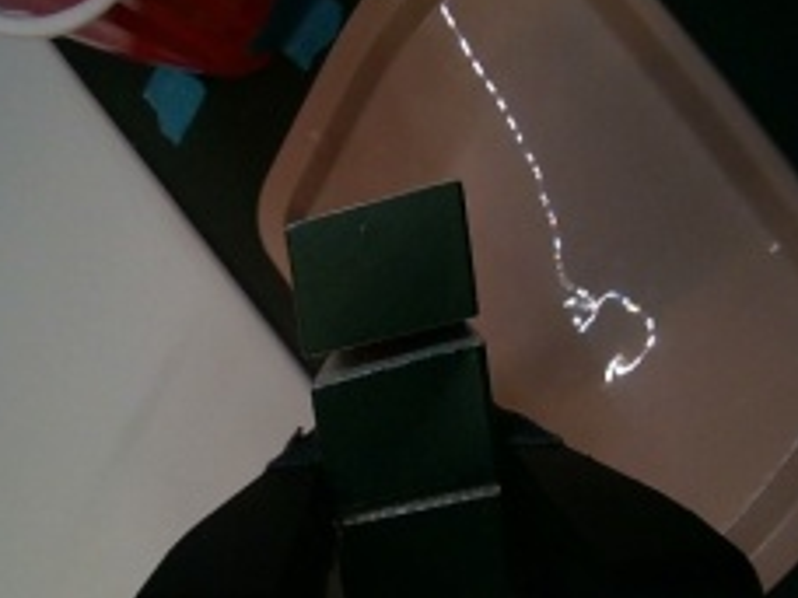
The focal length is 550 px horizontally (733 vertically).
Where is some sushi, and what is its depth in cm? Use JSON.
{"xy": [390, 278], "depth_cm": 10.1}
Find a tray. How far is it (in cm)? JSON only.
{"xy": [684, 138], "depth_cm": 20.7}
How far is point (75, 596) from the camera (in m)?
0.297
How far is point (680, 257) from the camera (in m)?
0.211
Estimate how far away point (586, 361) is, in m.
0.223
